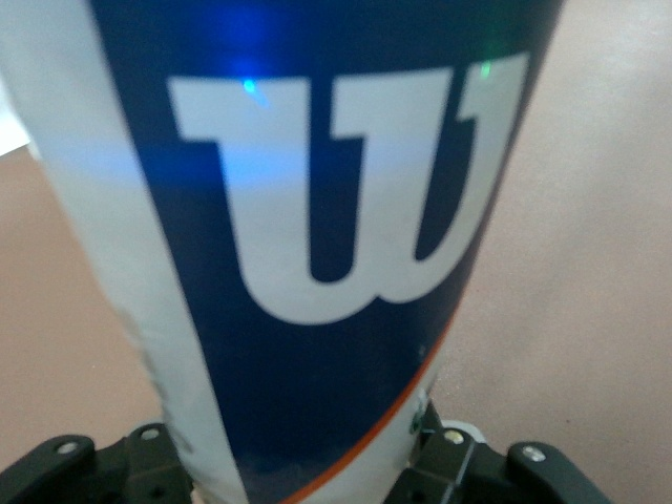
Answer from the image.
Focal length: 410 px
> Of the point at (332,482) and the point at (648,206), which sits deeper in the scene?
The point at (648,206)
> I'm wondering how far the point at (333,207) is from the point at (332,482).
70 millimetres
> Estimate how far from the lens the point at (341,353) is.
74 millimetres
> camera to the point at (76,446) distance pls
104 millimetres
